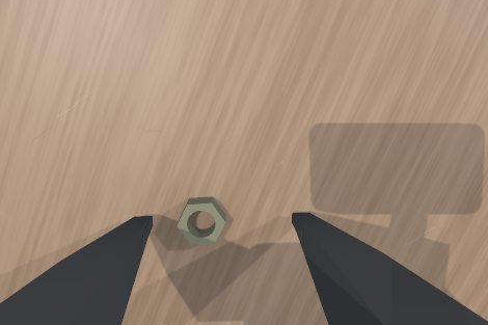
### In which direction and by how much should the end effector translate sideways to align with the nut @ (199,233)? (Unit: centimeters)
1.1 centimeters to the left

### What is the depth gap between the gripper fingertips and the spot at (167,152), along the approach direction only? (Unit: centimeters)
0.7 centimeters

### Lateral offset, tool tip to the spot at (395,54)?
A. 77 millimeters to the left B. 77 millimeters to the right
B

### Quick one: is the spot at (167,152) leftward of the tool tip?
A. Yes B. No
A

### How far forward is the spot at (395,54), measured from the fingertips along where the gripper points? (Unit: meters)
0.006 meters

